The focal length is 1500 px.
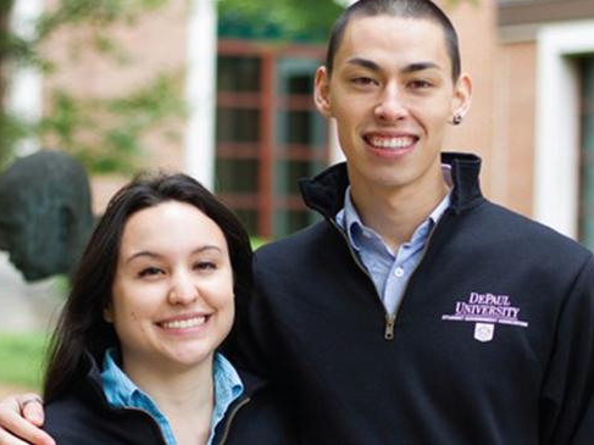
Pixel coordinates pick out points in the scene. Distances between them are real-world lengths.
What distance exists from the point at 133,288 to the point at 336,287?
15.2 inches

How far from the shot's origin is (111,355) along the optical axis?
2.73 m

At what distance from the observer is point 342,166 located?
115 inches

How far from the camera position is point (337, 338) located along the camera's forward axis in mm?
2714

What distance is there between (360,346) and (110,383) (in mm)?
448

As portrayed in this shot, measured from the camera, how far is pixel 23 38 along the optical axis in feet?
39.1

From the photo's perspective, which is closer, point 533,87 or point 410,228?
point 410,228

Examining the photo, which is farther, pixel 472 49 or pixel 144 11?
pixel 472 49

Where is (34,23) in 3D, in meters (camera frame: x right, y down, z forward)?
(-2.10, -1.59, 11.99)

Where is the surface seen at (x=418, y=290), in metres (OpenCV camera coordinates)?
(0.22, 0.12, 2.68)

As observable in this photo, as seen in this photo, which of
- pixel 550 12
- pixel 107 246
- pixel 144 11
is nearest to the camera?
pixel 107 246

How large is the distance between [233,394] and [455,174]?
571mm

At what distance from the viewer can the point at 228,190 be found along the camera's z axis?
1856cm

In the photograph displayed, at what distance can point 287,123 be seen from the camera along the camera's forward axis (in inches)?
747

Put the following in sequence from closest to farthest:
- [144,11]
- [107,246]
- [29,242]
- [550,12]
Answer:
[107,246]
[29,242]
[144,11]
[550,12]

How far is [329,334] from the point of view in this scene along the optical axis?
272 cm

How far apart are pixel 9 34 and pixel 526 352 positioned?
31.6 feet

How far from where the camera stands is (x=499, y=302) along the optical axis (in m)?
2.65

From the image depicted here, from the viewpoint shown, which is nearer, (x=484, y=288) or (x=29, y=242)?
(x=484, y=288)

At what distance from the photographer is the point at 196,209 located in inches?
105

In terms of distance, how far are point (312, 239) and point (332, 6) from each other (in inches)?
339

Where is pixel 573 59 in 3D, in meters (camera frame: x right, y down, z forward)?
(3.41, -2.01, 18.61)

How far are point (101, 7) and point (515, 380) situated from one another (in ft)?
31.7
